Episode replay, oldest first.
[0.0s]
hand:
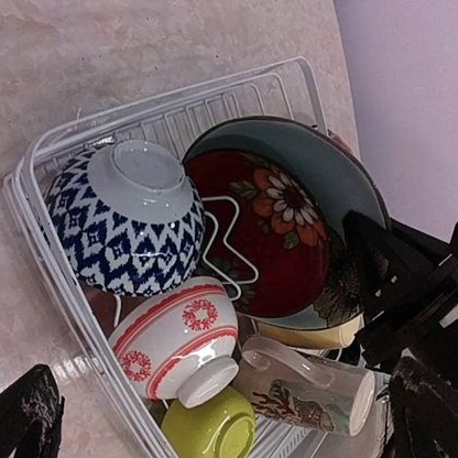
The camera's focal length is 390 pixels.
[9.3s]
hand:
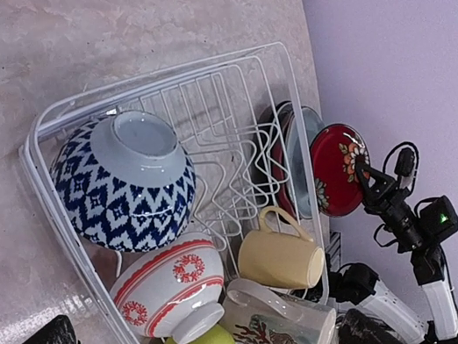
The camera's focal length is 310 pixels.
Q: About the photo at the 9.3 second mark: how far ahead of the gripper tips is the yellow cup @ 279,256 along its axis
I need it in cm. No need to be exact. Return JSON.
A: {"value_cm": 24}
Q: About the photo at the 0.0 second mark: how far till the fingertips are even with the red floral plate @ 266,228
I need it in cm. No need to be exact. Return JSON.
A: {"value_cm": 20}
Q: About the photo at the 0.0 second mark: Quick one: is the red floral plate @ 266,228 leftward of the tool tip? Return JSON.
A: {"value": false}
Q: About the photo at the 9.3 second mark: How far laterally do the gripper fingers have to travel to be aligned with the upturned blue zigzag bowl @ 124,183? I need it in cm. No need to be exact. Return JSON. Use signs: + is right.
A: {"right_cm": -5}
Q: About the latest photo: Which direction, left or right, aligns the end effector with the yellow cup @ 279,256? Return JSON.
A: {"value": "right"}
